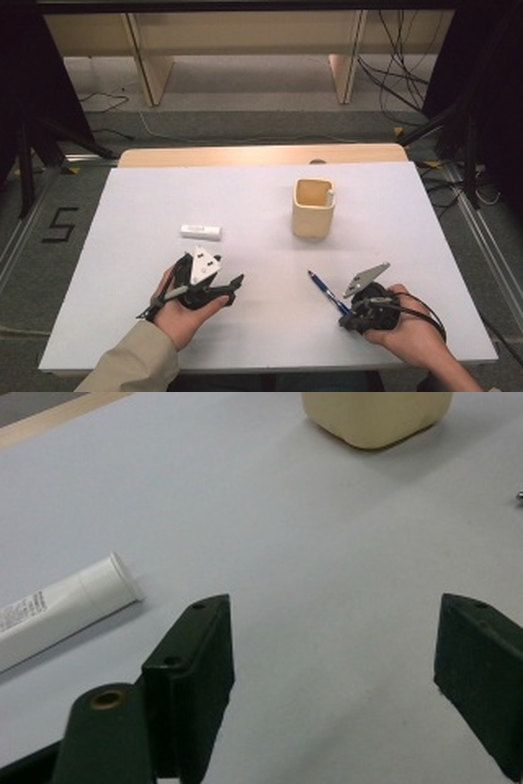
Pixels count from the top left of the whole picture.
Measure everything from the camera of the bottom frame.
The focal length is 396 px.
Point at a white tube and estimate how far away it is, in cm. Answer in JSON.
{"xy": [28, 623], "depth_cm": 17.1}
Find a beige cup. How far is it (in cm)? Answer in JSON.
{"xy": [378, 409], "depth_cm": 22.9}
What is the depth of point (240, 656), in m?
0.174
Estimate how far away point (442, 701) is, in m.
0.153
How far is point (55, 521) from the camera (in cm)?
24.6
